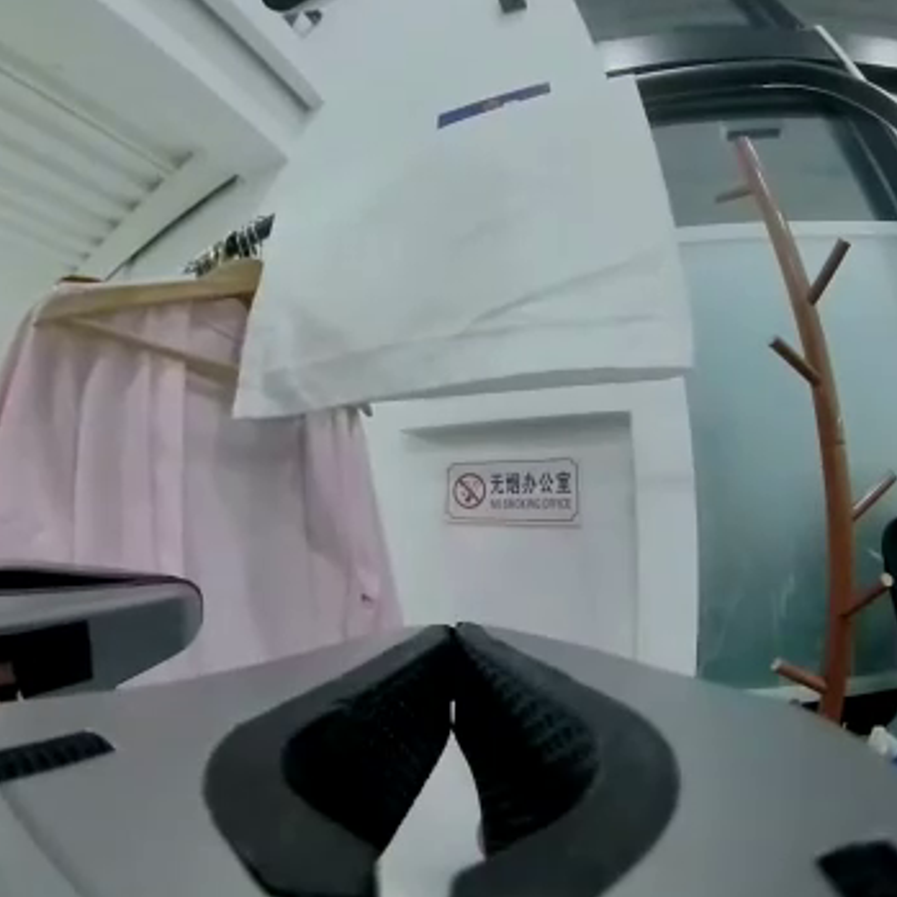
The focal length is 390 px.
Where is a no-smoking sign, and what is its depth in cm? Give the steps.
Pixel: (507, 492)
Opposite edges: (443, 490), (579, 490)
Apparent span = 579 - 443 = 136 px
Physical span: about 25.3 cm
Depth = focal length * physical span / apparent span = 390 * 25.3 / 136 = 72.6 cm
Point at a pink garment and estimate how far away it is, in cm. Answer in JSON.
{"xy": [111, 463], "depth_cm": 26.8}
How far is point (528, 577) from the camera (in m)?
0.656
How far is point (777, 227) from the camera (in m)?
0.430
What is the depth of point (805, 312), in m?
0.400
